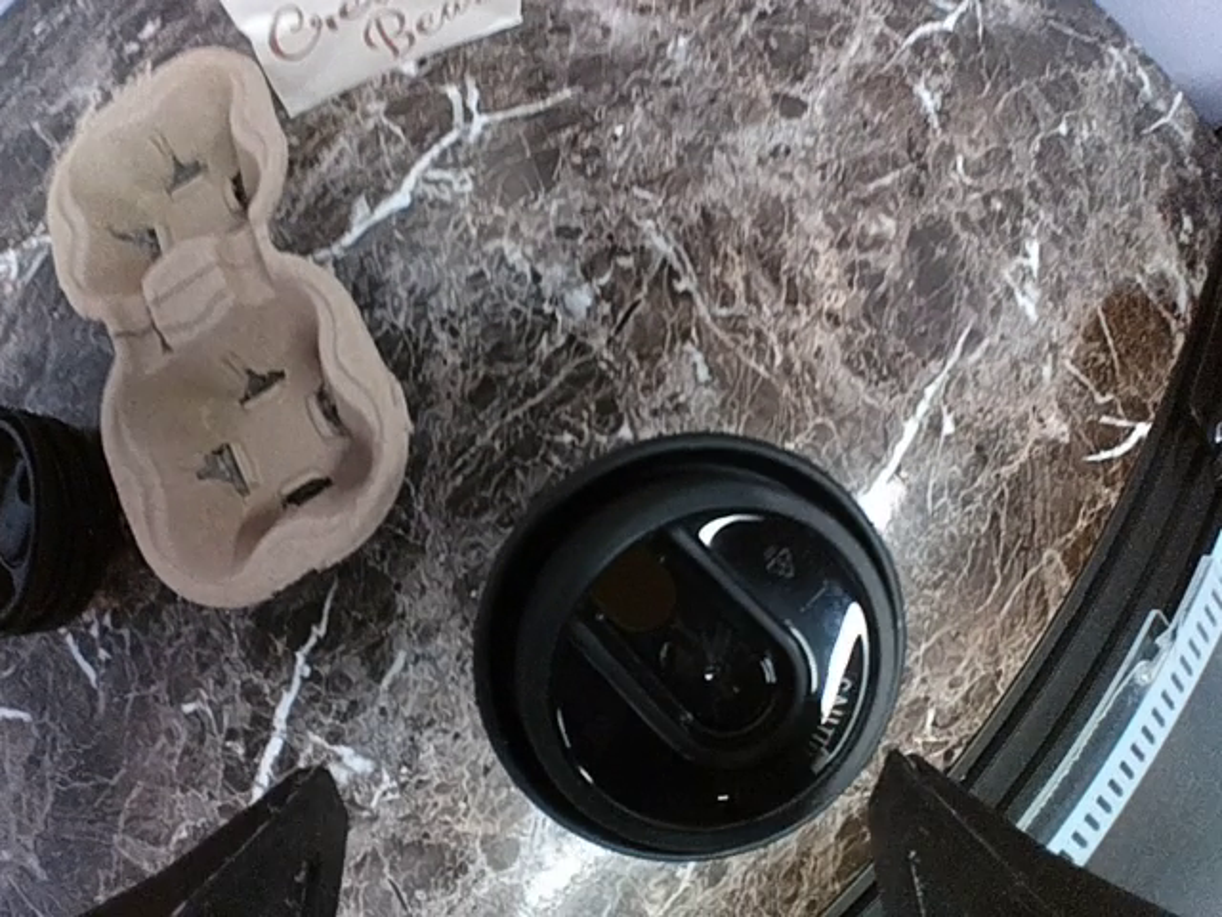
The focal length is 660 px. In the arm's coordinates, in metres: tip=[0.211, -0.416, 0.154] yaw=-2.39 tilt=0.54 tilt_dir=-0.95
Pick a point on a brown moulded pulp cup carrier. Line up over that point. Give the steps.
Brown moulded pulp cup carrier: at (220, 363)
Going straight down, the gripper lands at: (603, 778)
Gap right in the image ≈ -0.128 m
Gap up in the image ≈ 0.103 m
Image right, in the arm's axes = (cos(yaw), sin(yaw)) = (cos(-2.39), sin(-2.39)) = (-0.731, -0.683)
Image up, in the arm's axes = (-sin(yaw), cos(yaw)) = (0.683, -0.731)
Move = gap right × image right + gap up × image up = -0.128 × (-0.731, -0.683) + 0.103 × (0.683, -0.731) = (0.164, 0.012) m
Goal = tip + move = (0.211, -0.416) + (0.164, 0.012) = (0.375, -0.404) m
Length of the move = √(0.164² + 0.012²) = 0.164 m
Already lined up (within 0.02 m)? 0.164 ≥ 0.02, so no
